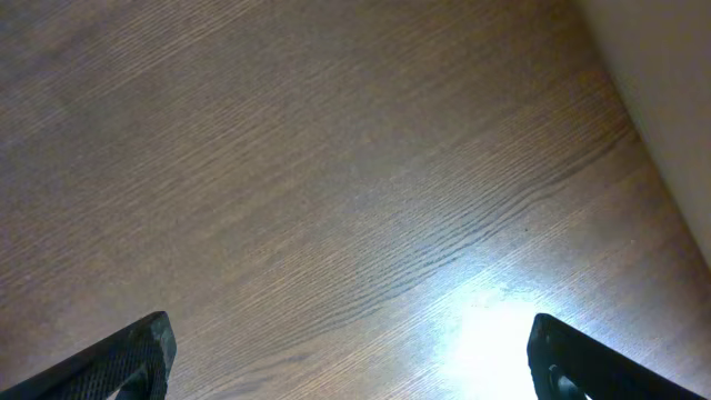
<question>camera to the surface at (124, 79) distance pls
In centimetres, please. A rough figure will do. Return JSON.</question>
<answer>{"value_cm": 29}</answer>
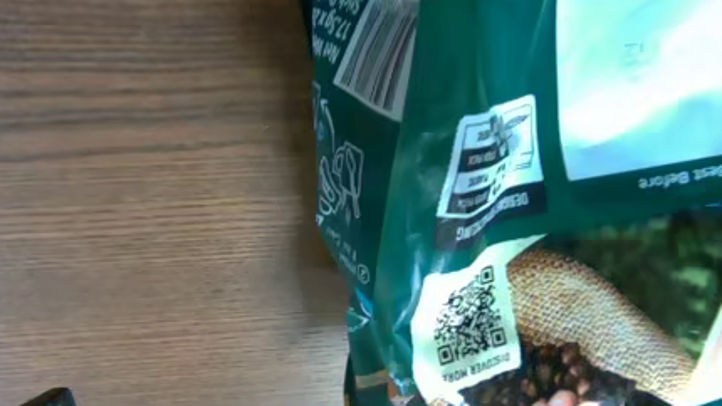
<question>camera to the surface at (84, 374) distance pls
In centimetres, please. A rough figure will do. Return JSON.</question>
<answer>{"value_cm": 21}</answer>
